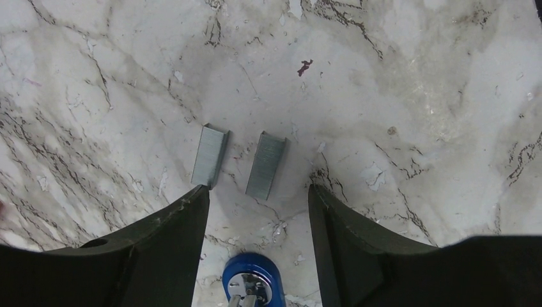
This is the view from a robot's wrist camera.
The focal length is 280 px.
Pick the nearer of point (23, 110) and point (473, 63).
point (473, 63)
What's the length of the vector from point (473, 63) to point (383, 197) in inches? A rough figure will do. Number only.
3
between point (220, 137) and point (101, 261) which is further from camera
point (220, 137)
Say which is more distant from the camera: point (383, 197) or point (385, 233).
point (383, 197)
